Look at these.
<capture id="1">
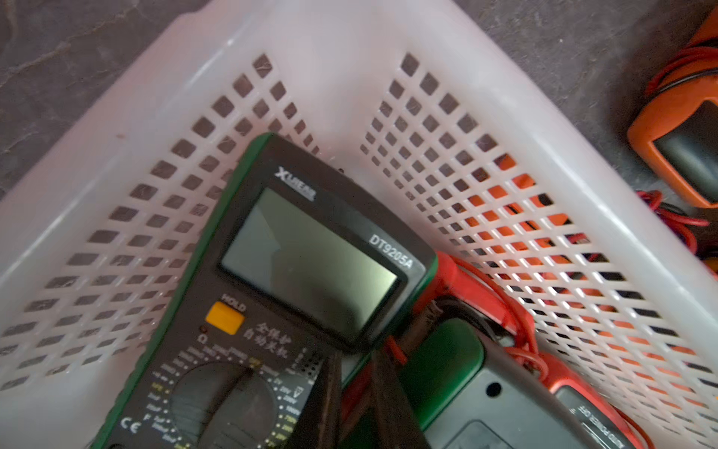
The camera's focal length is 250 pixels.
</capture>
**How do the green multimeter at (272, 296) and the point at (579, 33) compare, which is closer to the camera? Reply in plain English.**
The green multimeter at (272, 296) is the nearer one.

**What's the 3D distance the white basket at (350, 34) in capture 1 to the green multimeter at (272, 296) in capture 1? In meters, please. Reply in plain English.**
I get 0.099m.

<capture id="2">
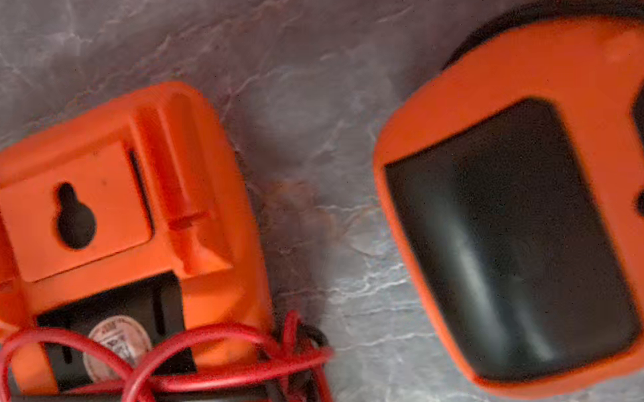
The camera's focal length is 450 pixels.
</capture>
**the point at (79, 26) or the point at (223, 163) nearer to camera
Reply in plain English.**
That would be the point at (223, 163).

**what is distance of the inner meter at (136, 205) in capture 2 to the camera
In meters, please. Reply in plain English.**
It's 0.100m away.

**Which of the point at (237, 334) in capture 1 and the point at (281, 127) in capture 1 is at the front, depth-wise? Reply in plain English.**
Going with the point at (237, 334) in capture 1.

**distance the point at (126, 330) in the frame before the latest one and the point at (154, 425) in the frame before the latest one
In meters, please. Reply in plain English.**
The distance is about 0.054m.

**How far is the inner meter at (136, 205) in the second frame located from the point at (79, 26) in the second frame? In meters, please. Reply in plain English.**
Around 0.073m, point to point.

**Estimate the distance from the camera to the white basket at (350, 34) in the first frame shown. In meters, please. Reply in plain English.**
0.096m from the camera.

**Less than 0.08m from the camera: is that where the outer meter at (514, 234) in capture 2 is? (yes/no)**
No.

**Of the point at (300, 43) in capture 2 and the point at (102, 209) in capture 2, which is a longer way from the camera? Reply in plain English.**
Looks like the point at (300, 43) in capture 2.

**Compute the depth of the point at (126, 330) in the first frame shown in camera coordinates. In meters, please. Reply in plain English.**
It's about 0.135m away.

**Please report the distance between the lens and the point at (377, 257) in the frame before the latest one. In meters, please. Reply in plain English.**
Around 0.098m.

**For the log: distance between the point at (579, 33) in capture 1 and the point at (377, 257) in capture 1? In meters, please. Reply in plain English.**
Estimated: 0.248m.

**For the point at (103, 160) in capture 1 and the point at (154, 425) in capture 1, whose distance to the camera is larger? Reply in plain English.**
The point at (154, 425) in capture 1 is further away.

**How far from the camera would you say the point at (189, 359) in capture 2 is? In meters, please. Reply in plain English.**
Depth: 0.102m.

